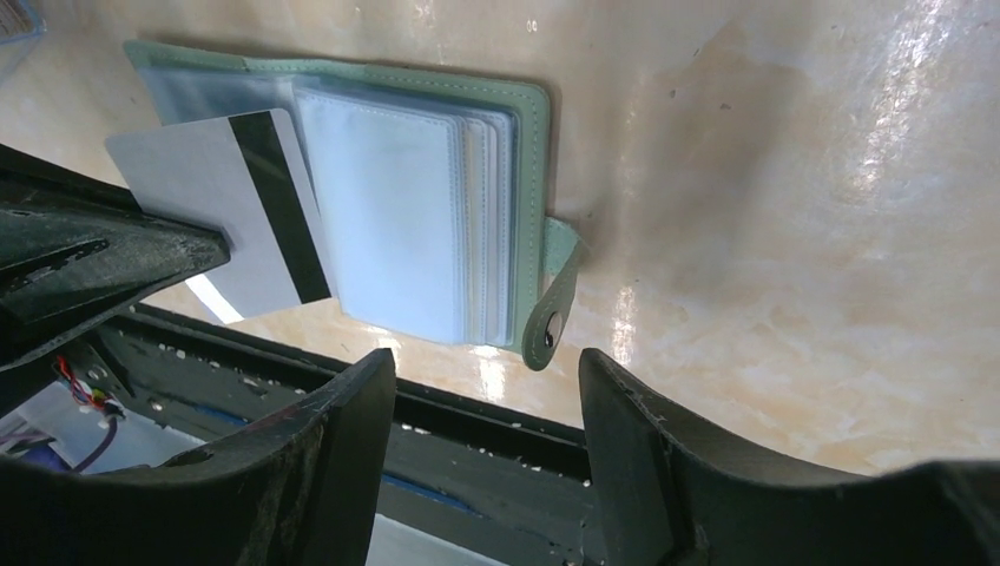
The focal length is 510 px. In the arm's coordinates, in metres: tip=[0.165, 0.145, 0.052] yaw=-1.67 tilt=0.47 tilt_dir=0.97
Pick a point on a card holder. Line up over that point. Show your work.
Card holder: pixel (546, 241)
Going straight down, the gripper lands at: (534, 283)
Error right in the image ≈ 0.003 m
Error up in the image ≈ 0.017 m
Image right, in the arm's axes = (cos(yaw), sin(yaw)) = (cos(-1.67), sin(-1.67)) = (-0.099, -0.995)
Image up, in the arm's axes = (-sin(yaw), cos(yaw)) = (0.995, -0.099)
Move = error right · image right + error up · image up = 0.003 · (-0.099, -0.995) + 0.017 · (0.995, -0.099) = (0.017, -0.005) m
Goal = tip + move = (0.165, 0.145) + (0.017, -0.005) = (0.182, 0.140) m
Distance to move = √(0.017² + (-0.005)²) = 0.018 m
Already lined up (within 0.02 m)? 0.018 < 0.02, so yes
